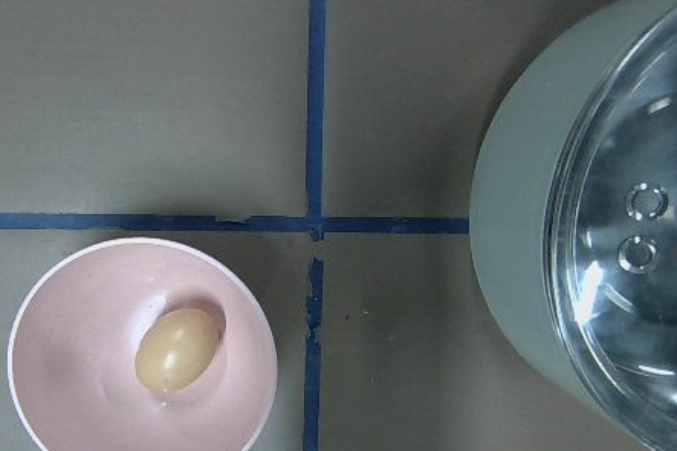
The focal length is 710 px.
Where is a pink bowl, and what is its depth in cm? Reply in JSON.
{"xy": [132, 442], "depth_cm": 42.3}
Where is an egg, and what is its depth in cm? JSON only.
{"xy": [176, 350], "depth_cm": 41.9}
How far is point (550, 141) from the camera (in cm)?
31.9
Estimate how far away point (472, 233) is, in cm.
41.7
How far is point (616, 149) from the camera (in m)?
0.388
